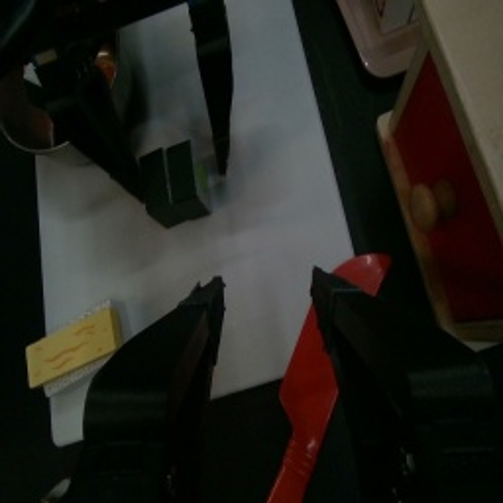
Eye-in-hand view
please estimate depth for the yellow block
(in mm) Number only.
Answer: 240
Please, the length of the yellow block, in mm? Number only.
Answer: 77
